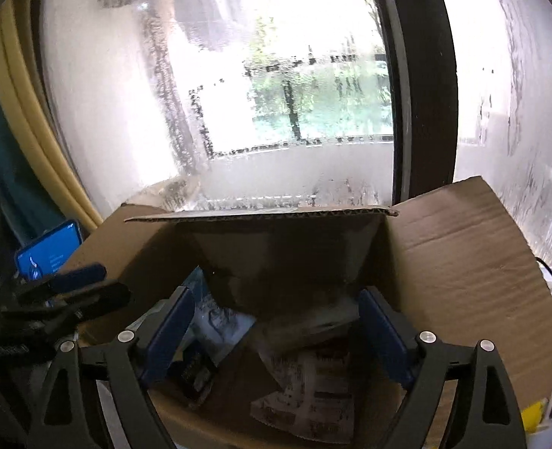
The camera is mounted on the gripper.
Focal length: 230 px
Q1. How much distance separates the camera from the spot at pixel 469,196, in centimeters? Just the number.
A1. 15.6

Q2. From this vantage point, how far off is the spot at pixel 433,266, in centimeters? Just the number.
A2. 13.9

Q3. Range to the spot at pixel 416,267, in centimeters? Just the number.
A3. 15.0

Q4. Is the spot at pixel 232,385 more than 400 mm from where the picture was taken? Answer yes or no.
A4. no

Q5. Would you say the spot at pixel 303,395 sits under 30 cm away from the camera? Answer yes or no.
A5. yes

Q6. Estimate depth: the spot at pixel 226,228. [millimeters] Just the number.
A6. 307

